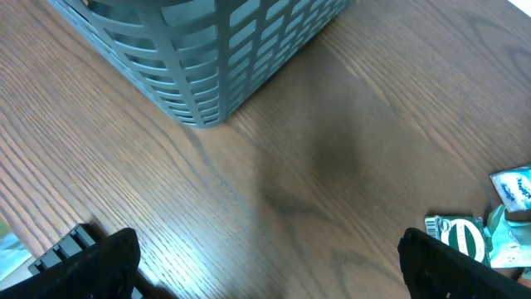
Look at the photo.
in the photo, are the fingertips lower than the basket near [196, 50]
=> Yes.
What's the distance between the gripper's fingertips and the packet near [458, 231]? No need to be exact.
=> 34cm.
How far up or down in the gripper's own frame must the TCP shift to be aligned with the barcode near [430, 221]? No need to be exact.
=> 16cm down.
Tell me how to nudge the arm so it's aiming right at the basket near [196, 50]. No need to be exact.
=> 4cm to the left, 5cm up.
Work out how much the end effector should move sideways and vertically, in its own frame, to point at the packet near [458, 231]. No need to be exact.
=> 24cm to the right, 16cm down.
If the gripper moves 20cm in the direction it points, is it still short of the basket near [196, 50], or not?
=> No.
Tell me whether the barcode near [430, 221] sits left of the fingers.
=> No.
